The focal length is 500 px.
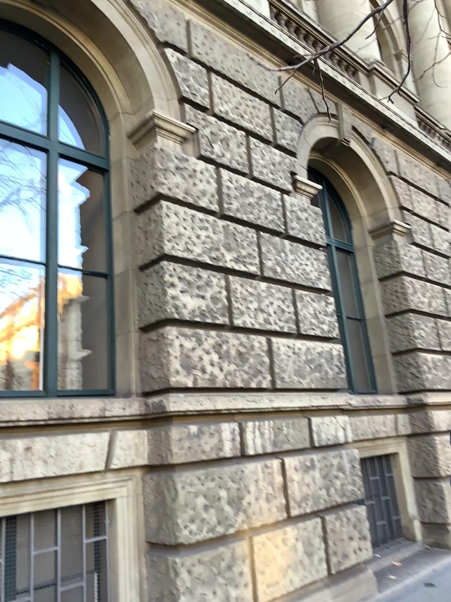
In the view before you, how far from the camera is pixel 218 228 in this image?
4305 millimetres

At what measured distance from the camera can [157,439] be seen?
3541 millimetres

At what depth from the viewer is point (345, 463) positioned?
4.70 meters

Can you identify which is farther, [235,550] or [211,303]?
[211,303]

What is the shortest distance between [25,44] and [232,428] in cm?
358

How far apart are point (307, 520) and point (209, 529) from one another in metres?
1.05

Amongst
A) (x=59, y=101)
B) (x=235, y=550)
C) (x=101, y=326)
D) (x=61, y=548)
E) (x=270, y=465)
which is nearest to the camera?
(x=61, y=548)

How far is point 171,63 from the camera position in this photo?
14.6ft

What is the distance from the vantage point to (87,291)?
185 inches

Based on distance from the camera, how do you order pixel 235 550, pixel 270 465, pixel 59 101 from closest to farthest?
pixel 235 550
pixel 270 465
pixel 59 101

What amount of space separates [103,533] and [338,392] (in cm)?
257

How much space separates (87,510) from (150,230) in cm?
207

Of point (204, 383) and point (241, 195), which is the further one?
point (241, 195)

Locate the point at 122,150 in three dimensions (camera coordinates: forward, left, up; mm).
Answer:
(4344, 890, 1251)

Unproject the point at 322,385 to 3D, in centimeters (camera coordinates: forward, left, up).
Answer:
(474, -92, -86)

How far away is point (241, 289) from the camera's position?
4309 mm

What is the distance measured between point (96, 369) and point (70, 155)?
1.94m

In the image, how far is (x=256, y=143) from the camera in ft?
16.3

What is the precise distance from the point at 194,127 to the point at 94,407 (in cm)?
257

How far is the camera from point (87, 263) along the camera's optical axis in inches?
183

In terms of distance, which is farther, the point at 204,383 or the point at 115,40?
the point at 115,40

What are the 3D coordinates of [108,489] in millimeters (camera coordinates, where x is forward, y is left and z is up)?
(3371, 786, -1311)

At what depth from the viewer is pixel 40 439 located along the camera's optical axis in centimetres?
312
